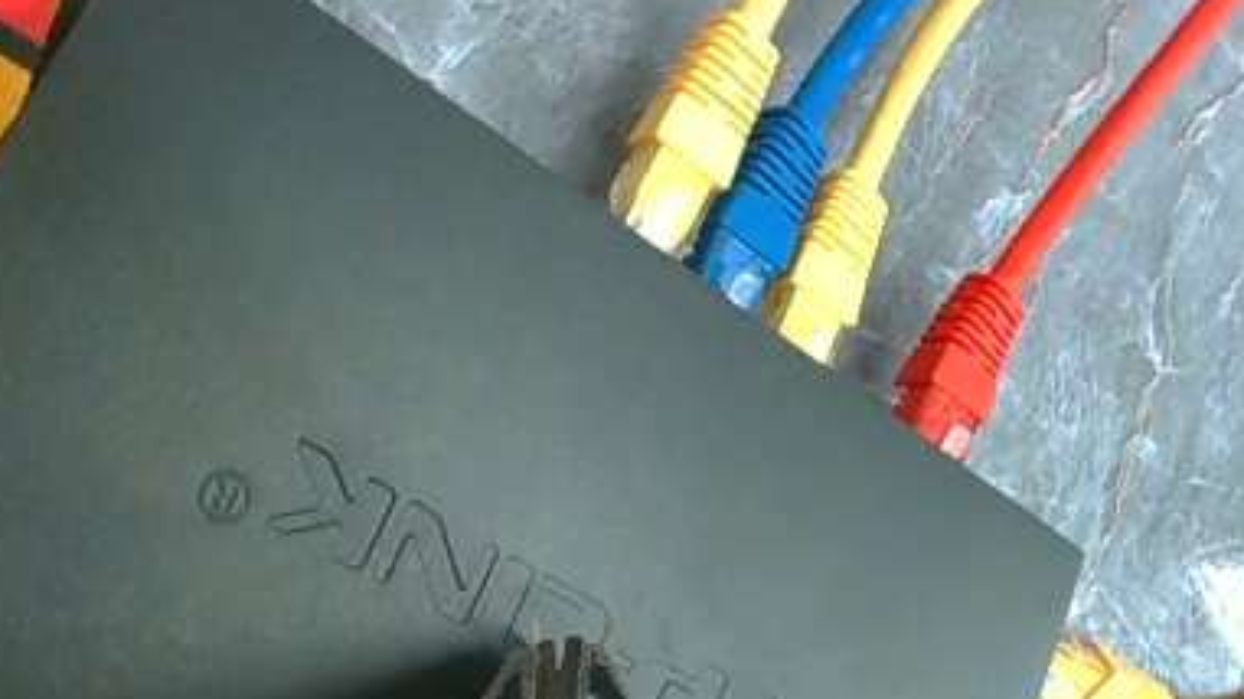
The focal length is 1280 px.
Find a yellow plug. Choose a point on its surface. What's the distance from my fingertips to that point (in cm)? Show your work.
Where the fingertips would meet: at (555, 677), depth ≈ 14.9 cm
Yellow plug: at (693, 129), depth ≈ 17.3 cm
Forward = object depth − fingertip depth = 17.3 − 14.9 = 2.4 cm
Right of the fingertips ≈ 1.8 cm
Down from the fingertips ≈ -7.1 cm
Total distance = √(forward² + right² + down²) = √(2.4² + 1.8² + (-7.1)²) = 7.7 cm
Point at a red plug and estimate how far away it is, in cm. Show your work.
Pixel: (955, 367)
Opposite edges: (925, 337), (997, 383)
Size in the image = √((997 − 925)² + (383 − 337)²) = 85 px
Actual size ≈ 1.4 cm
Distance from the camera = focal length × actual size / size in the image = 1280 × 1.4 / 85 = 21.1 cm
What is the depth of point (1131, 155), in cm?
24.6
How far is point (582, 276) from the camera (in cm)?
15.7
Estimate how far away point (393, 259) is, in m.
0.146
